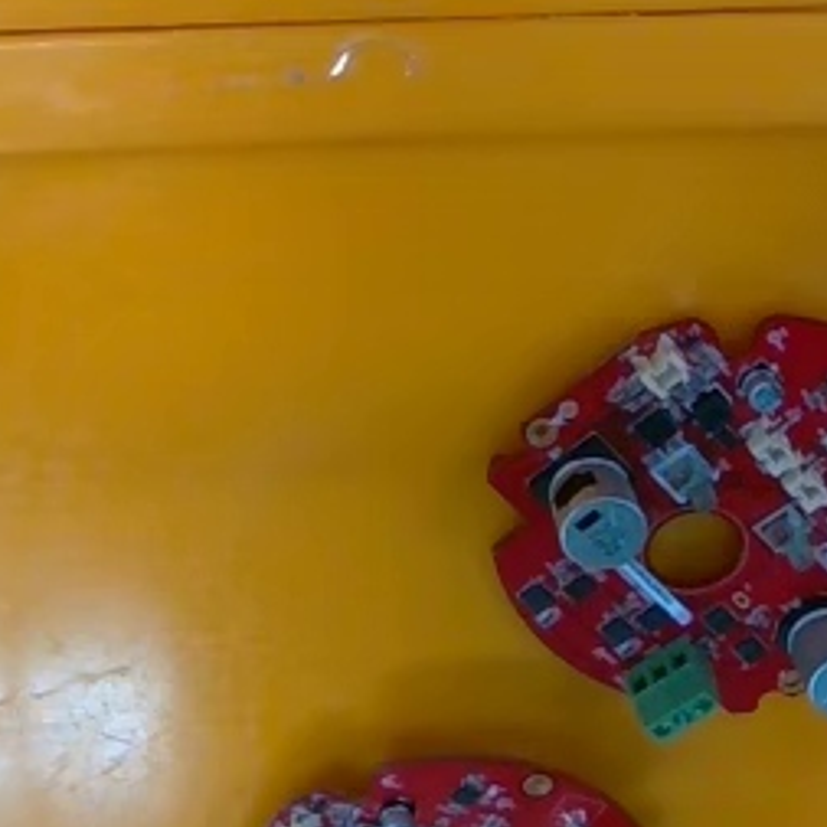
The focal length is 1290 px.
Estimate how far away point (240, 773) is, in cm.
27.6
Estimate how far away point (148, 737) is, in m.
0.272
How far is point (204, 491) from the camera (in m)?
0.253
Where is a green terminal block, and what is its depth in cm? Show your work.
Position in the image: (671, 691)
Edges: (635, 709), (711, 671)
Size in the image = sqrt((711 - 635)**2 + (709 - 671)**2) = 85 px
Physical size ~ 1.8 cm
Distance = focal length * physical size / size in the image = 1290 * 1.8 / 85 = 27.3 cm
